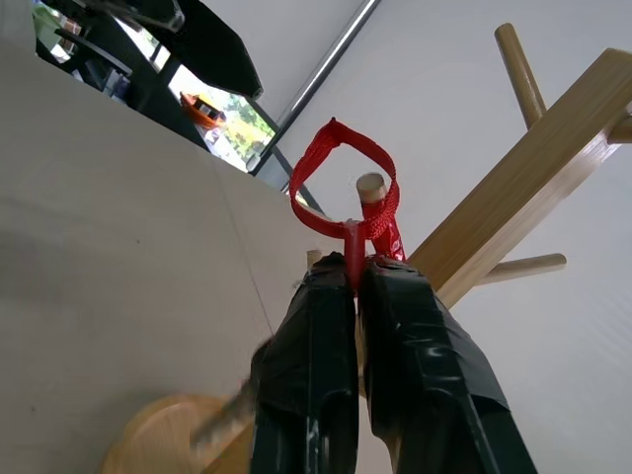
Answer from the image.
Input: At what distance from the camera does the branch peg seen at column 370, row 186 appear?
Output: 0.102m, roughly.
Input: Check whether the distance from the camera to the spot at column 432, row 334 exceeds 0.13m.
Output: No
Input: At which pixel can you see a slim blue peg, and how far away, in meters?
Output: I can't tell, because I don't see any slim blue peg.
